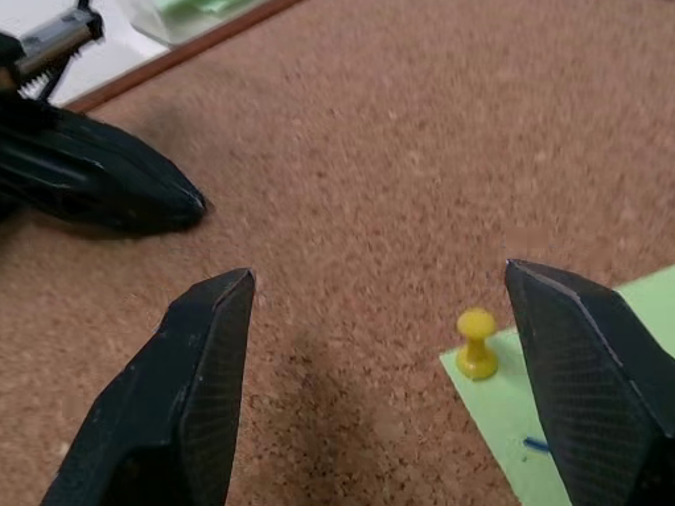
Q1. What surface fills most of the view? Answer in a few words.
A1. a brown cork board

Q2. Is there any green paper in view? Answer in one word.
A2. Yes

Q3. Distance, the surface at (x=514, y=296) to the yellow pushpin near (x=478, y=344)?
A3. ~1.3 centimeters

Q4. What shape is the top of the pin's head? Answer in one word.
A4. Round

